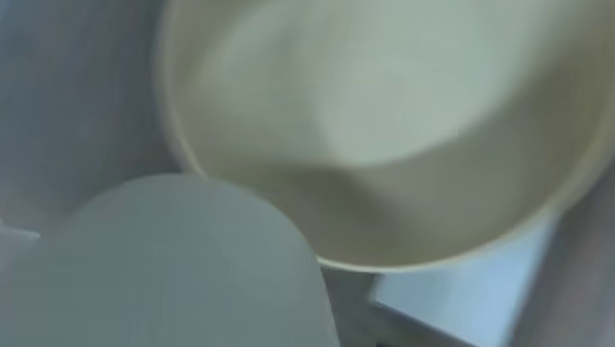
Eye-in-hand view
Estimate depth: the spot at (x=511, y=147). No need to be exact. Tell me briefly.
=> 26 centimetres.
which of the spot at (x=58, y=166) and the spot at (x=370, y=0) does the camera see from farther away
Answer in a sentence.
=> I'd go with the spot at (x=58, y=166).
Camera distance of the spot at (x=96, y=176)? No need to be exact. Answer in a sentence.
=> The camera is 34 centimetres from the spot at (x=96, y=176).
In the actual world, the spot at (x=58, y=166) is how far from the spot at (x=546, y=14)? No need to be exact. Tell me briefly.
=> 29 centimetres or so.
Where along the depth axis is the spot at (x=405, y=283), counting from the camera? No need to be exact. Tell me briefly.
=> Approximately 30 centimetres.
